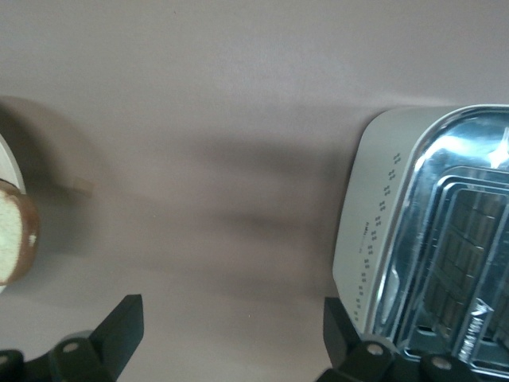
Input: If you stood beside the camera facing the same way as the lens, which side is the toaster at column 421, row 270 on, right or left?
Output: Right.
Input: Which way, right or left, is the correct direction to pan the camera to centre the toaster?
Output: Right.
